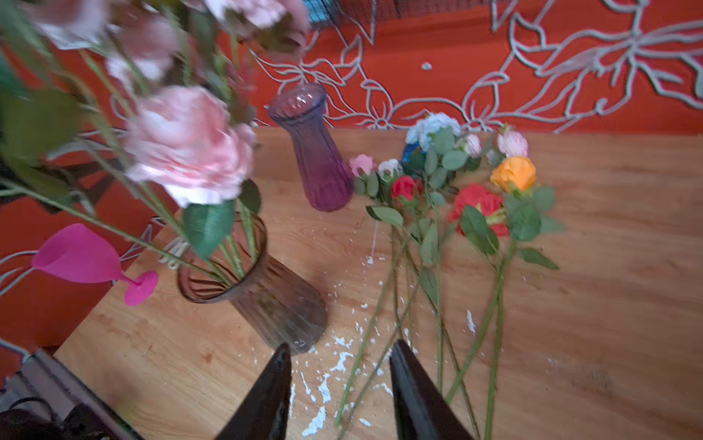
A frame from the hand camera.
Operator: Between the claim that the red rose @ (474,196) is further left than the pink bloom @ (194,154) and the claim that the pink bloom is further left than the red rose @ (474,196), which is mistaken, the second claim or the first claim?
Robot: The first claim.
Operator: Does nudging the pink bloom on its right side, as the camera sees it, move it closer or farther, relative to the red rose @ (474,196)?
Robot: Farther.
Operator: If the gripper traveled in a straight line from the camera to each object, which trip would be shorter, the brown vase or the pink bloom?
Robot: The pink bloom.
